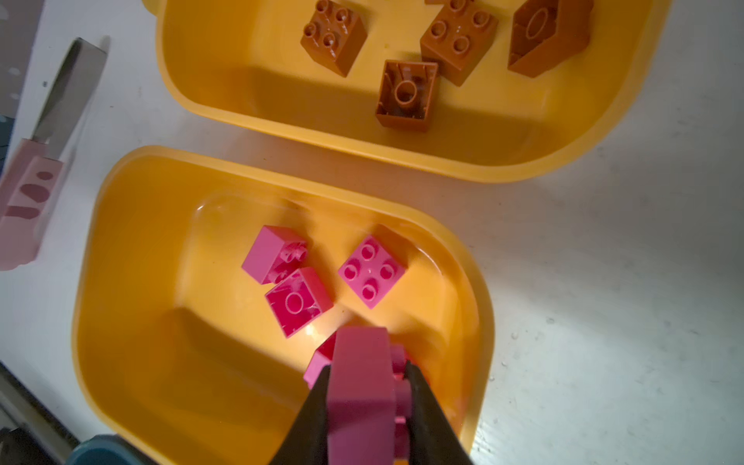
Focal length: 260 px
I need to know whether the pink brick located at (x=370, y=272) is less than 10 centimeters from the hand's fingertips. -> yes
